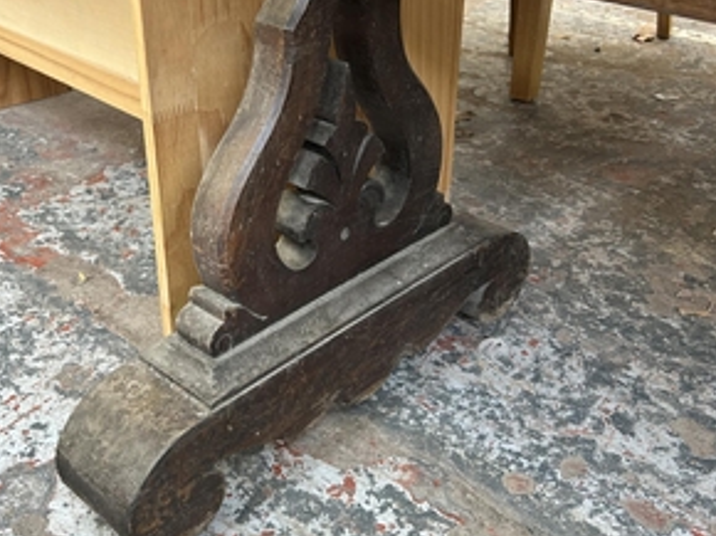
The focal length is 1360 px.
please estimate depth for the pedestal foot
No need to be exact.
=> 122 centimeters from the camera.
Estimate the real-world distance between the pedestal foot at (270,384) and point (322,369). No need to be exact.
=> Approximately 7 centimeters.
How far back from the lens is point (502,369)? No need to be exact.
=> Close to 141 centimeters.
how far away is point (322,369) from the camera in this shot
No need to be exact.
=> It's 127 centimeters away.
